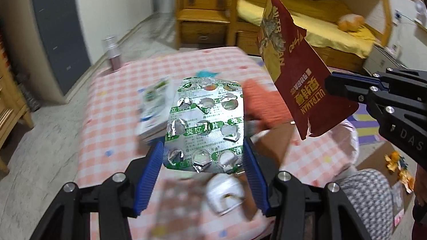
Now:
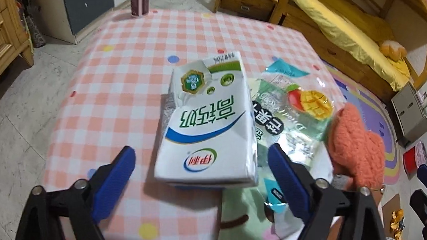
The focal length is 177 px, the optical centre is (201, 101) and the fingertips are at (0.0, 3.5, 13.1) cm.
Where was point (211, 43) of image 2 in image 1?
[163, 75]
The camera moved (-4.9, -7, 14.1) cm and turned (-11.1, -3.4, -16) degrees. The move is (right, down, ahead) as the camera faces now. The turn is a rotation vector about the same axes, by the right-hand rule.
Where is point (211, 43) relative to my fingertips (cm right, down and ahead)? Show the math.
Same point in image 1: (163, 75)
Lens distortion: too large to triangulate
Estimated depth ≈ 25.5 cm
Right of the camera ≈ 1.6 cm
Down from the camera ≈ -8.6 cm
From the fingertips = (right, down, depth) − fingertips = (1.6, -8.6, 25.5) − (0.0, 3.5, 13.1) = (1.6, -12.1, 12.4) cm
Between the fingers? no
